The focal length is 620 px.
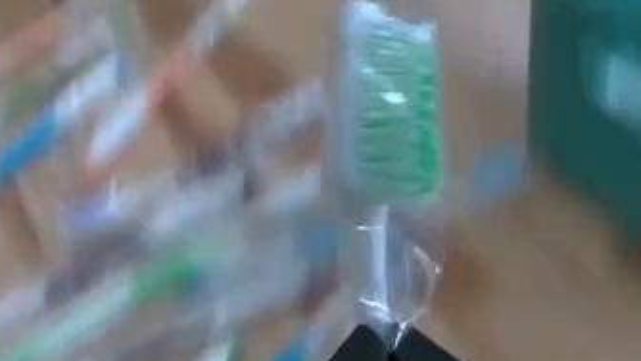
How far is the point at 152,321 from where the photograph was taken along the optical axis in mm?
284

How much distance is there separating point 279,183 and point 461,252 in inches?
4.10

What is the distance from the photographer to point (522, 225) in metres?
0.308

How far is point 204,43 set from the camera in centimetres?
42.8

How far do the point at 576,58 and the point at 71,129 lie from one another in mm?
283

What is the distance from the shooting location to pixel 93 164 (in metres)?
0.359

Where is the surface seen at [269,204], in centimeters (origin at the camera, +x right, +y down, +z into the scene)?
(-2.7, 1.3, 32.7)

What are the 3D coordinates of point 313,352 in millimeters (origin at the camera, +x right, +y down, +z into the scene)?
(-3, 76, 268)

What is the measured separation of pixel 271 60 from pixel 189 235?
0.146m

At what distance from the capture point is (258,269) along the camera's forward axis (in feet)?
0.972

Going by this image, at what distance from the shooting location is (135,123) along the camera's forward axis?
1.244ft

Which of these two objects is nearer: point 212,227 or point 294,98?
point 212,227

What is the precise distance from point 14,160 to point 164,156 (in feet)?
0.292

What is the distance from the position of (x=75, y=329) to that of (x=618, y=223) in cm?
25.8

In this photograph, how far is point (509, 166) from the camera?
0.335 m

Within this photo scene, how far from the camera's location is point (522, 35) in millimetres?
406

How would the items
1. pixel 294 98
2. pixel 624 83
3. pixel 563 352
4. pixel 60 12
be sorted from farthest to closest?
1. pixel 60 12
2. pixel 294 98
3. pixel 563 352
4. pixel 624 83

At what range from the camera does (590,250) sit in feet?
0.968

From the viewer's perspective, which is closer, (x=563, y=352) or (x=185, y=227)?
(x=563, y=352)

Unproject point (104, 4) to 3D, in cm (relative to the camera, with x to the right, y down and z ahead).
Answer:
(-15.8, -12.7, 46.8)

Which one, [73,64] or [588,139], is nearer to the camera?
[588,139]

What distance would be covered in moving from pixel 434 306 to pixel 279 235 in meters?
0.084

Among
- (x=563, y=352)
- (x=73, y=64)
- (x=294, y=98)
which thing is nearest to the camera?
(x=563, y=352)
